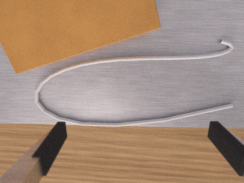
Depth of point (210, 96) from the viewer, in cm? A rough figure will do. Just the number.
24
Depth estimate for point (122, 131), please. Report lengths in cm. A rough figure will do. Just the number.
26
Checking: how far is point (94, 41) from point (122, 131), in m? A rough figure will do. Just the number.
0.15
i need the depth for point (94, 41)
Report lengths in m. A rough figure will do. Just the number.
0.17
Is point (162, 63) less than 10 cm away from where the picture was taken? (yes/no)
no
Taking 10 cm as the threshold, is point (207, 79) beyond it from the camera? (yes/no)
yes
